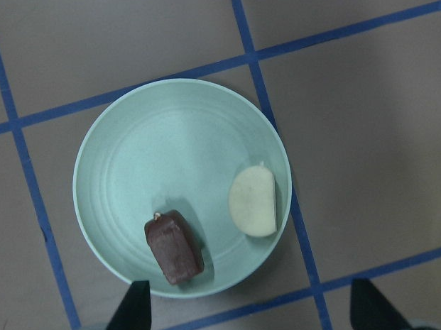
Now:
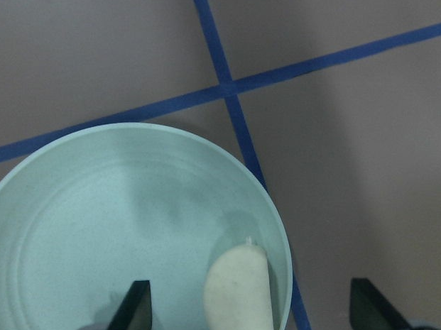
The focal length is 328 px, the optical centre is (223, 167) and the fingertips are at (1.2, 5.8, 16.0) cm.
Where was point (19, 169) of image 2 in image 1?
[110, 109]
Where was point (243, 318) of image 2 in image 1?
[254, 210]
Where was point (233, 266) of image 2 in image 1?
[248, 177]
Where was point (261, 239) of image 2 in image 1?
[271, 165]
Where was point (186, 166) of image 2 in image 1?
[220, 112]
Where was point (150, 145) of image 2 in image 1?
[195, 96]
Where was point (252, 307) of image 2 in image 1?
[261, 203]
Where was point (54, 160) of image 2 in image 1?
[132, 103]
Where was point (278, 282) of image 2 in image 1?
[281, 195]
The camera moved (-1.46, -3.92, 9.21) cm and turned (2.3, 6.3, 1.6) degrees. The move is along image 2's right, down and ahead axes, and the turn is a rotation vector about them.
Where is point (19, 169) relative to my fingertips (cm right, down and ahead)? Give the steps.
Match in image 1: (110, 109)
Lens distortion: small
Without the rotation = (110, 109) rotated by (-2.3, -6.3, -1.6) degrees = (67, 124)
Shift in x = 67 - 19 = 48 px
Pixels from centre = 67 - 223 = -156 px
Depth = (focal length × move right - pixels from centre × move ahead) / shift = (328 × (-1.46) - (-156) × 9.21) / 48 = (-478.88 - (-1436.76)) / 48 = 957.88 / 48 = 20.0 cm
Right of the camera = (x - centre x) × depth / focal length = (19 - 223) × 20.0 / 328 = -12.4 cm
Down from the camera = (y - centre y) × depth / focal length = (169 - 167) × 20.0 / 328 = 0.1 cm
Offset = (right, down, depth) - fingertips = (-12.4, 0.1, 20.0) - (1.2, 5.8, 16.0) = (-13.6, -5.7, 4.0) cm
Would the fingertips close on that exact spot? no
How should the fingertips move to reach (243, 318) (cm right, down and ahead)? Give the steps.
Match in image 1: (254, 210)
Lens distortion: small
Without the rotation = (254, 210) rotated by (-2.3, -6.3, -1.6) degrees = (219, 223)
Shift in y = 223 - 318 = -95 px
Pixels from centre = 223 - 167 = 56 px
Depth = (focal length × move down - pixels from centre × move ahead) / shift = (328 × (-3.92) - 56 × 9.21) / (-95) = (-1285.76 - 515.76) / (-95) = -1801.52 / (-95) = 19.0 cm
Right of the camera = (x - centre x) × depth / focal length = (243 - 223) × 19.0 / 328 = 1.2 cm
Down from the camera = (y - centre y) × depth / focal length = (318 - 167) × 19.0 / 328 = 8.7 cm
Offset = (right, down, depth) - fingertips = (1.2, 8.7, 19.0) - (1.2, 5.8, 16.0) = (0.0, 2.9, 3.0) cm
Would the fingertips close on that exact spot? no
